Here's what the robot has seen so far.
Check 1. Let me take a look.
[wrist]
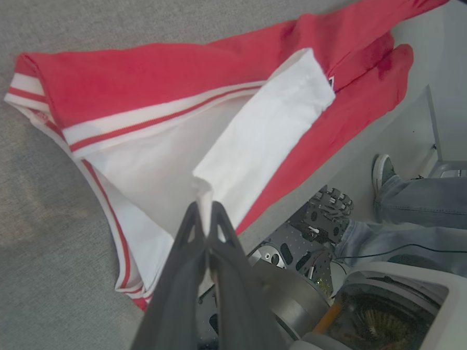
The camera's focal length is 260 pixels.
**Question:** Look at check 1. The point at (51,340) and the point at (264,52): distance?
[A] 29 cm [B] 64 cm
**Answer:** [A]

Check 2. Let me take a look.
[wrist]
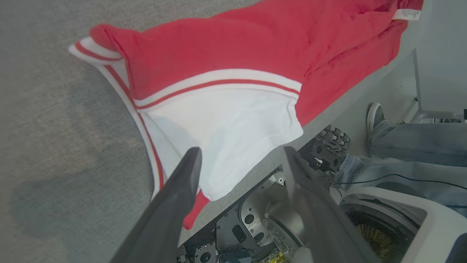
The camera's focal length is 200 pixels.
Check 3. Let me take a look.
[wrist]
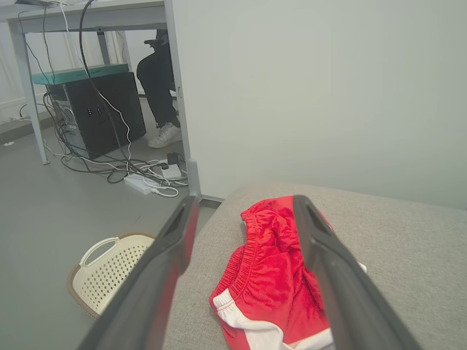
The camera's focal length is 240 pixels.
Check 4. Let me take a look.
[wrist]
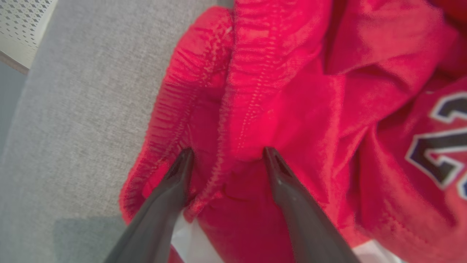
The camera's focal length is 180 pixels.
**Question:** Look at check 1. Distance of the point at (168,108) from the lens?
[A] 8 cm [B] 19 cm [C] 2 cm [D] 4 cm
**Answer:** [B]

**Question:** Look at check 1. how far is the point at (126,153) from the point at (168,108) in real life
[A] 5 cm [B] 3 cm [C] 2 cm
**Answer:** [A]

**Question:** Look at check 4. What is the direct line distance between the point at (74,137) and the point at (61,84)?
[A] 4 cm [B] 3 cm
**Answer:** [B]

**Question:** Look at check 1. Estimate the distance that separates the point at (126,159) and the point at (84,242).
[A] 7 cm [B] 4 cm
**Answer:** [A]

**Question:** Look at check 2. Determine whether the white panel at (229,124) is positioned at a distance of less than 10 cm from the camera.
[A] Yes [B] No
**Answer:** [B]

